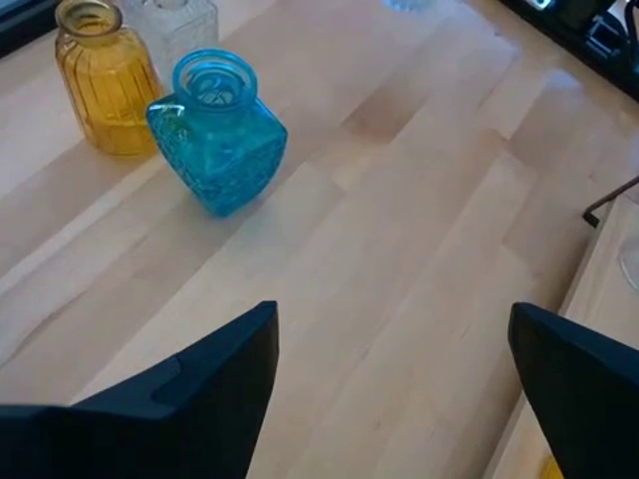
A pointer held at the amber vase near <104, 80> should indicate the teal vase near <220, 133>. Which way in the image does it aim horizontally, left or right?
right

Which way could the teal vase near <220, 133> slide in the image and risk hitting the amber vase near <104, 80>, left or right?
left

